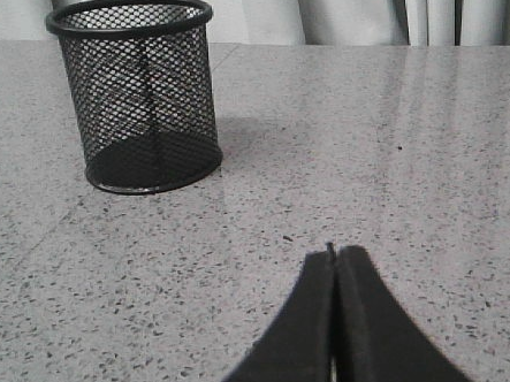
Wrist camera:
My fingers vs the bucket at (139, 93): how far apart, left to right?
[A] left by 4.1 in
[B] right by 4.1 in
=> [A] left by 4.1 in
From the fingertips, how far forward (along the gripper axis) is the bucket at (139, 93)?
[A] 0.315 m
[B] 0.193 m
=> [B] 0.193 m
